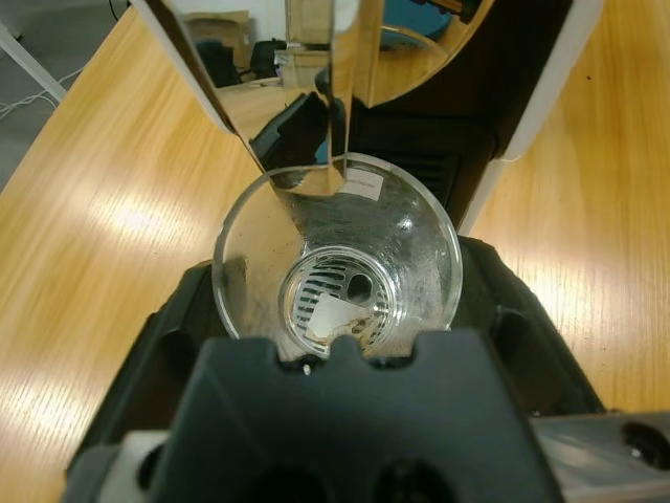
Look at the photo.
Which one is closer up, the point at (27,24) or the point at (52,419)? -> The point at (52,419) is closer to the camera.
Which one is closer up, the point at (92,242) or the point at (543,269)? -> The point at (543,269) is closer to the camera.
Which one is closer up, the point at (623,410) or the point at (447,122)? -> The point at (447,122) is closer to the camera.
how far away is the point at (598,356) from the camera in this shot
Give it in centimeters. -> Estimated at 16.9 cm.
